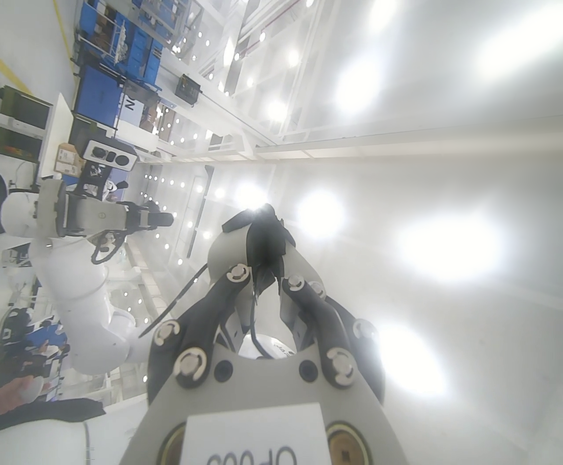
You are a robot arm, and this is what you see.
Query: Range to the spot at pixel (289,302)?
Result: ~0.09m
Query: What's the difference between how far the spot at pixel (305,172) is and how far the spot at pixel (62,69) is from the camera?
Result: ~2.08m
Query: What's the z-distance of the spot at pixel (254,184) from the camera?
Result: ~6.07m
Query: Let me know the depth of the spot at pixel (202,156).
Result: ~6.32m
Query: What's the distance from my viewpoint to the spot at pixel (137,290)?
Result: ~6.49m
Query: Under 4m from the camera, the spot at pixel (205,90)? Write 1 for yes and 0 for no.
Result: 0
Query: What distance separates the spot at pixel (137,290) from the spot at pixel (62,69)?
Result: ~5.74m
